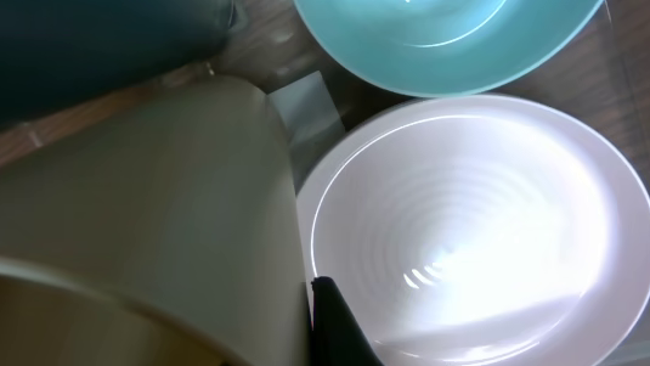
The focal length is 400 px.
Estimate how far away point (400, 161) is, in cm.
20.3
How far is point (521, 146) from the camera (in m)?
0.190
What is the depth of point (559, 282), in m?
0.219
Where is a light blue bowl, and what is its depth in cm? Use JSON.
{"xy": [440, 10], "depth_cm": 18.6}
